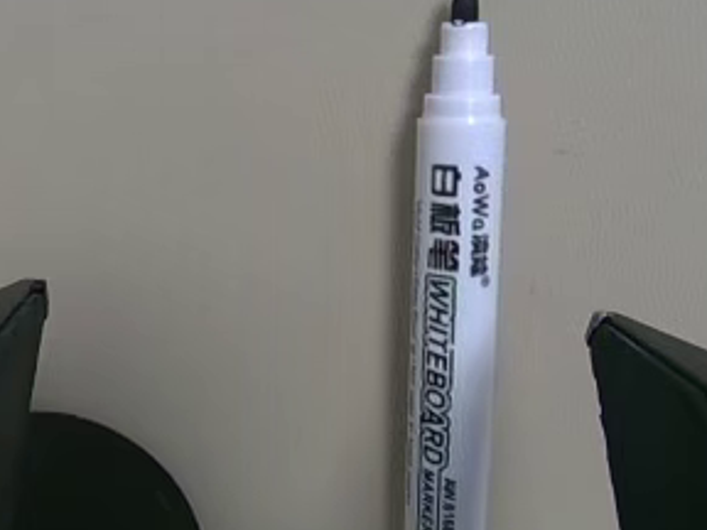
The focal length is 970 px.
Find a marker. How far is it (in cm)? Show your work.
Pixel: (460, 185)
Endpoints: (412, 323), (495, 327)
Size in the image = sqrt((495 - 412)^2 + (327 - 323)^2) = 83 px
True size: about 1.4 cm
Distance = focal length * true size / size in the image = 970 * 1.4 / 83 = 16.4 cm
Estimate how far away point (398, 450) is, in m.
0.183
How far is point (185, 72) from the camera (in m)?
0.173
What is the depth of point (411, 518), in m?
0.176
